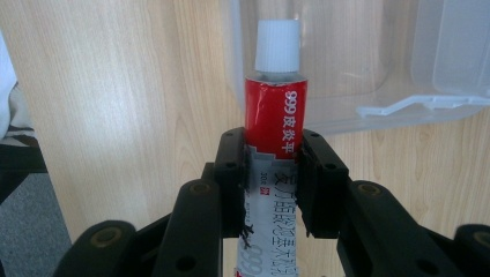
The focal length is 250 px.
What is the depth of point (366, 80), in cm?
26.7
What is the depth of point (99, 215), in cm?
25.6
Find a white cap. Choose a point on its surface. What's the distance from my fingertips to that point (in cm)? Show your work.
Where the fingertips would meet: at (264, 152), depth ≈ 11.2 cm
White cap: at (277, 36), depth ≈ 8.2 cm
Forward = object depth - fingertip depth = 8.2 - 11.2 = -3.0 cm
Right of the fingertips ≈ 0.2 cm
Down from the fingertips ≈ -4.0 cm
Total distance = √(forward² + right² + down²) = √((-3.0)² + 0.2² + (-4.0)²) = 5.0 cm
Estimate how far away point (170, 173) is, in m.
0.257
